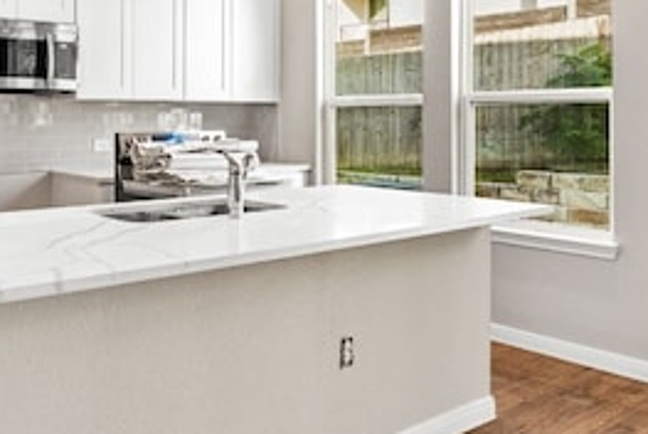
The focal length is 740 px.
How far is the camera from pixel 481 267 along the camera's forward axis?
127 inches

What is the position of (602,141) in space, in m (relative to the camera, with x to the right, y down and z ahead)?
(1.36, -0.41, 4.11)

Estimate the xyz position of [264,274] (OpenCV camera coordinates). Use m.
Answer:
(-0.20, 0.17, 2.34)

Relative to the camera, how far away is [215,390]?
2.23m

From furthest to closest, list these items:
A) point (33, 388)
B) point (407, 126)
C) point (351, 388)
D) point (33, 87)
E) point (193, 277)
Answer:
point (407, 126) → point (33, 87) → point (351, 388) → point (193, 277) → point (33, 388)

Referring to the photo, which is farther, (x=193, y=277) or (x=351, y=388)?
(x=351, y=388)

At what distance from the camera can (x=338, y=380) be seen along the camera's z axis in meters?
2.64

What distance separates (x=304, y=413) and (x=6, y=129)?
266cm

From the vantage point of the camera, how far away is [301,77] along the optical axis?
5.36 metres

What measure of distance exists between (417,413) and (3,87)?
262 centimetres

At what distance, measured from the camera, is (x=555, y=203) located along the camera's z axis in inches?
172

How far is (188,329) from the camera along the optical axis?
2.14 m

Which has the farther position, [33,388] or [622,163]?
[622,163]

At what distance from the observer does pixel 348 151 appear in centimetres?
533

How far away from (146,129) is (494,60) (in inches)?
86.6

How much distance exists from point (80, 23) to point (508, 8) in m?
2.48

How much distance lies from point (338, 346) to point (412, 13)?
2.82 metres

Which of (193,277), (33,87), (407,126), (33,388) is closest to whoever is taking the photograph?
(33,388)

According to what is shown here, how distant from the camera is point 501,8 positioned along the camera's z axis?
4404mm

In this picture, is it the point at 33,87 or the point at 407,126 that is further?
the point at 407,126

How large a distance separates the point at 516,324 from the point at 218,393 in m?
2.55

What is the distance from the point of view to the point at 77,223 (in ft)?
7.39

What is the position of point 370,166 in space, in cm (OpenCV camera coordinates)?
(28, -36, 521)
